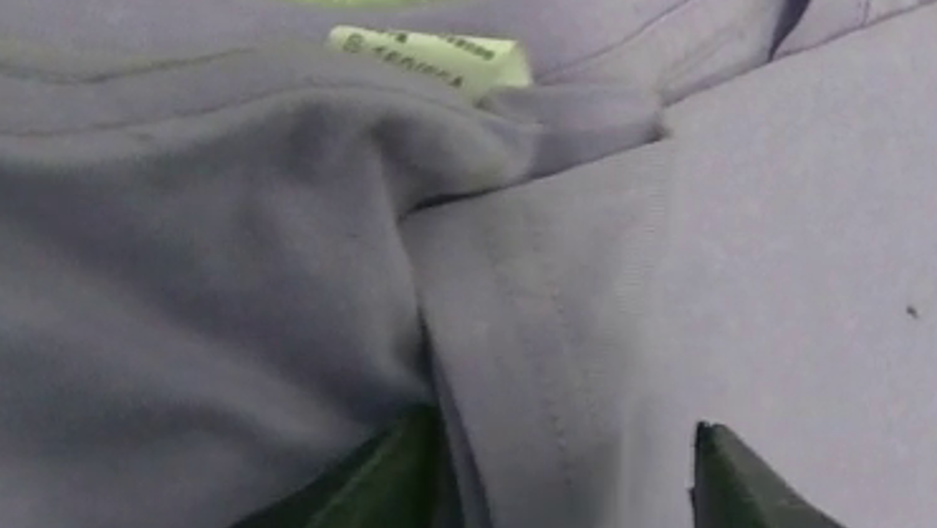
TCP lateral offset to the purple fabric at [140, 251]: 0.051 m to the left
